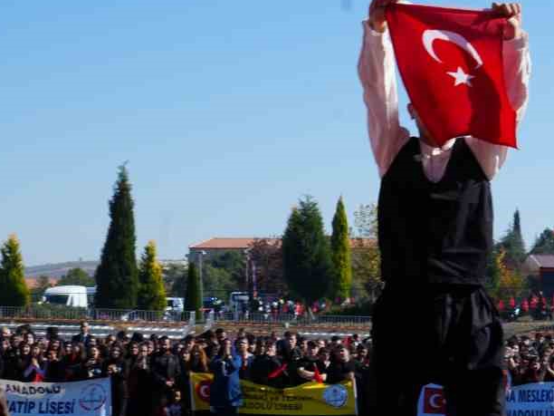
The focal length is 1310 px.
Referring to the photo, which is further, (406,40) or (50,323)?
(50,323)

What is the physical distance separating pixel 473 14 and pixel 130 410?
1605cm

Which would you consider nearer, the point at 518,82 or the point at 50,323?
the point at 518,82

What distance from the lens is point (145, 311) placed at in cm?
5724

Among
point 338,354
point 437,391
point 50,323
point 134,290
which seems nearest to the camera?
point 437,391

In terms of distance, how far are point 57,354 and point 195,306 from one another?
3958cm

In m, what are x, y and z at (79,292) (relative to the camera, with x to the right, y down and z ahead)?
(-10.30, 4.46, 70.76)

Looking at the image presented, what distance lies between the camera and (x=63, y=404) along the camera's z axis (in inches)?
812

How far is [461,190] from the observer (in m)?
4.86

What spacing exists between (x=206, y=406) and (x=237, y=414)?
486 millimetres

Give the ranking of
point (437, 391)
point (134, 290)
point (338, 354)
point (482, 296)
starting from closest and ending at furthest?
point (482, 296), point (437, 391), point (338, 354), point (134, 290)

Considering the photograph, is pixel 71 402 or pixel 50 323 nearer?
pixel 71 402

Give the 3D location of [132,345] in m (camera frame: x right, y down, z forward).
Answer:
(-2.27, 2.19, 21.23)

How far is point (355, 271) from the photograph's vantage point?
258 feet

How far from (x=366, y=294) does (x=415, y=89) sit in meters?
71.3

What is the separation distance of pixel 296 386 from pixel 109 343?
3.64 meters

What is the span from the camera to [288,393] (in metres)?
20.1

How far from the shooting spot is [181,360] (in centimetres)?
2082

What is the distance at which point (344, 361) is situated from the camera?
20.2m

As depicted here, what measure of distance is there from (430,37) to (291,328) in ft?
134

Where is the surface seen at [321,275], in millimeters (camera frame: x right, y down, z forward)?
(2258, 3426, 66587)

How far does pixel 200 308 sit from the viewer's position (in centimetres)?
6015

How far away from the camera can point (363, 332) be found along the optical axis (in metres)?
46.3
